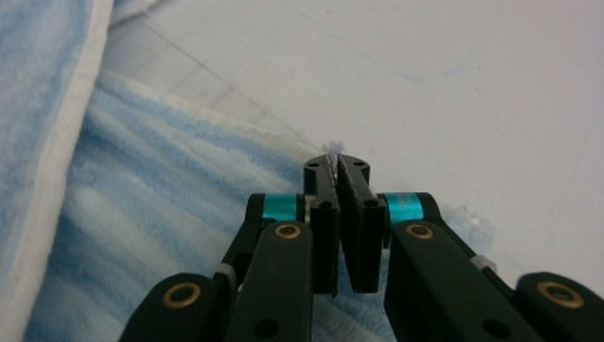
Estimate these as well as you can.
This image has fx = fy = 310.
Q: Compute the norm of the vector from pixel [205, 114] to pixel [66, 116]. Use cm. Return JSON.
A: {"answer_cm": 4.7}
Q: How much distance separates the camera from pixel [399, 153]? Use cm. Return JSON.
A: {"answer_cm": 14.0}
Q: Please report the distance between the lens and pixel [205, 114]. Use cm. Return JSON.
A: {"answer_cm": 12.0}
Q: Estimate the camera's range to pixel [393, 298]. Use cm. Return JSON.
A: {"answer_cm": 7.2}
Q: Give the 3D distance separating pixel [393, 298] and pixel [251, 221]. Use cm. Return JSON.
A: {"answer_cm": 4.0}
Q: From the camera's point of view, which is nearer: pixel [251, 221] or pixel [259, 147]? Return JSON.
A: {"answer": "pixel [251, 221]"}
Q: For the log: distance between pixel [32, 53] and pixel [259, 147]? Use cm. Return JSON.
A: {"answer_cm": 9.6}
Q: How far away from the viewer does pixel [32, 53] sit? Use cm. Return JSON.
A: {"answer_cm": 11.9}
